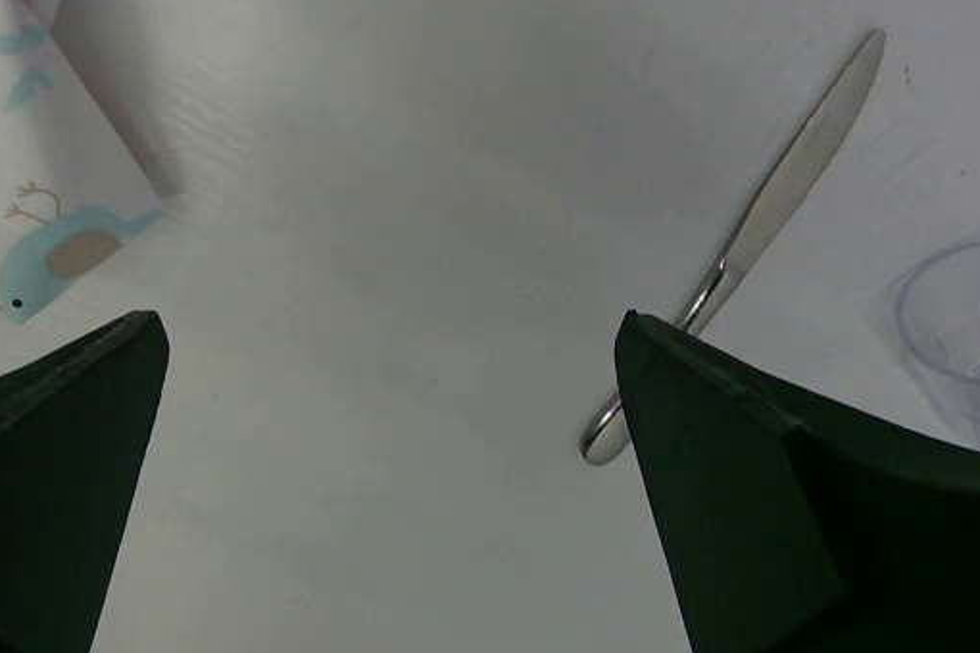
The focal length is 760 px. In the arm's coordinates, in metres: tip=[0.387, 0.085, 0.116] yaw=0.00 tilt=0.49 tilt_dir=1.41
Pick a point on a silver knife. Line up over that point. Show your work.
Silver knife: at (817, 143)
Going straight down, the gripper lands at: (361, 161)
Gap right in the picture ≈ 0.158 m
Gap up in the picture ≈ 0.002 m
Picture right, in the arm's axes = (cos(yaw), sin(yaw)) = (cos(0.00), sin(0.00)) = (1.000, 0.000)
Picture up, in the arm's axes = (-sin(yaw), cos(yaw)) = (0.000, 1.000)
Move = gap right × picture right + gap up × picture up = 0.158 × (1.000, 0.000) + 0.002 × (0.000, 1.000) = (0.158, 0.002) m
Goal = tip + move = (0.387, 0.085) + (0.158, 0.002) = (0.545, 0.087) m
Length of the move = √(0.158² + 0.002²) = 0.158 m
Lined up already (within 0.02 m)? 0.158 ≥ 0.02, so no
